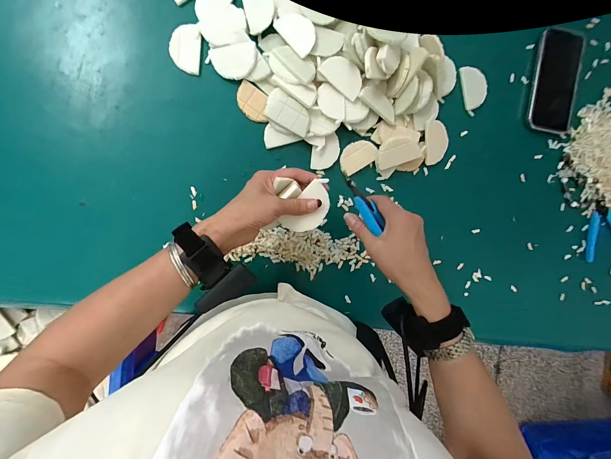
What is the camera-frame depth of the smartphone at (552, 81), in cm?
48.5
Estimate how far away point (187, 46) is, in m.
0.42
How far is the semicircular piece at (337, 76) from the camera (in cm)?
42.9
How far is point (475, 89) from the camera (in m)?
0.48
